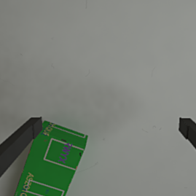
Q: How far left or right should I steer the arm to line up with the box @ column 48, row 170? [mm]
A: 63 mm to the left
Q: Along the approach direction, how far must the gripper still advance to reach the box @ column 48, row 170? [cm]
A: 2.7 cm
